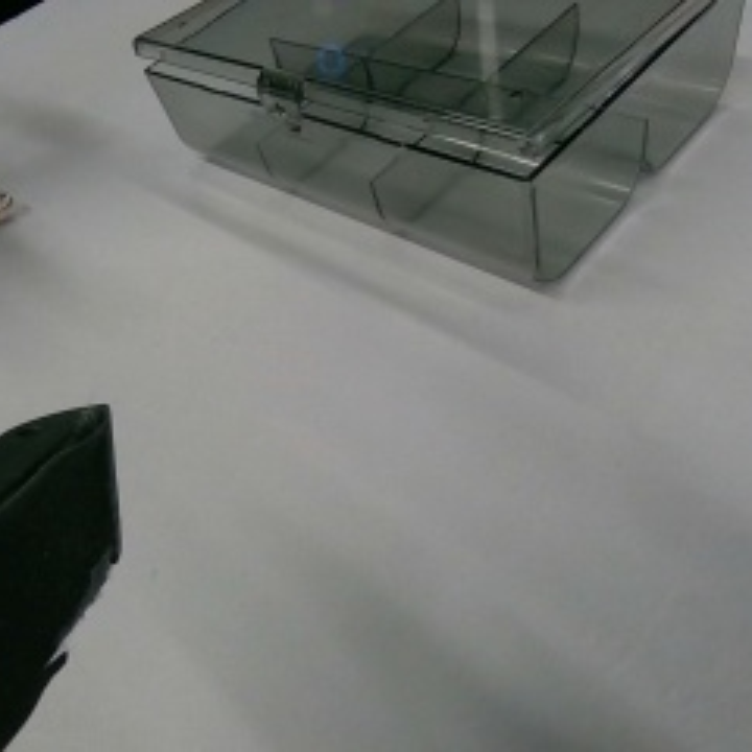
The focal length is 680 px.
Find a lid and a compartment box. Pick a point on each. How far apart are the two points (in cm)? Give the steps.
Lid: at (537, 54), depth ≈ 25.5 cm
Compartment box: at (468, 133), depth ≈ 17.8 cm
Difference in the image plane ≈ 6.9 cm
Depth difference = 25.5 - 17.8 = 7.7 cm
Straight-line distance = √(difference in the image plane² + depth difference²) = √(6.9² + 7.7²) = 10.3 cm
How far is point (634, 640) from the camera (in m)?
0.14
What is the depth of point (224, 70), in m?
0.24
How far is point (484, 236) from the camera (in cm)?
20.0
